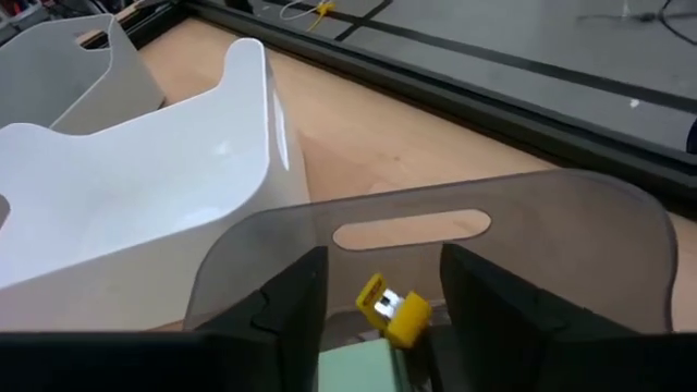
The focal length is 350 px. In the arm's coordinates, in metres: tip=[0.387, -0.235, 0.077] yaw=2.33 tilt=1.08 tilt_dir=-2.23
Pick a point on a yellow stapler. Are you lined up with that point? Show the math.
Yellow stapler: at (393, 308)
Spot straight below the gripper: (402, 303)
Error right in the image ~ -0.004 m
Error up in the image ~ -0.001 m
Image right, in the arm's axes = (cos(yaw), sin(yaw)) = (cos(2.33), sin(2.33)) = (-0.688, 0.725)
Image up, in the arm's axes = (-sin(yaw), cos(yaw)) = (-0.725, -0.688)
Move = error right * image right + error up * image up = -0.004 * (-0.688, 0.725) + (-0.001) * (-0.725, -0.688) = (0.003, -0.002) m
Goal = tip + move = (0.387, -0.235) + (0.003, -0.002) = (0.390, -0.237) m
Length of the move = sqrt(0.003**2 + (-0.002)**2) = 0.004 m
Lined up (within 0.02 m)? 0.004 < 0.02, so yes
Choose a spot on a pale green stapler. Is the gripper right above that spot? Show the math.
Pale green stapler: at (354, 365)
Spot straight below the gripper: (402, 303)
Error right in the image ~ -0.019 m
Error up in the image ~ -0.020 m
Image right, in the arm's axes = (cos(yaw), sin(yaw)) = (cos(2.33), sin(2.33)) = (-0.688, 0.725)
Image up, in the arm's axes = (-sin(yaw), cos(yaw)) = (-0.725, -0.688)
Move = error right * image right + error up * image up = -0.019 * (-0.688, 0.725) + (-0.020) * (-0.725, -0.688) = (0.028, 0.000) m
Goal = tip + move = (0.387, -0.235) + (0.028, 0.000) = (0.415, -0.235) m
Length of the move = sqrt(0.028**2 + 0.000**2) = 0.028 m
Lined up (within 0.02 m)? 0.028 >= 0.02, so no
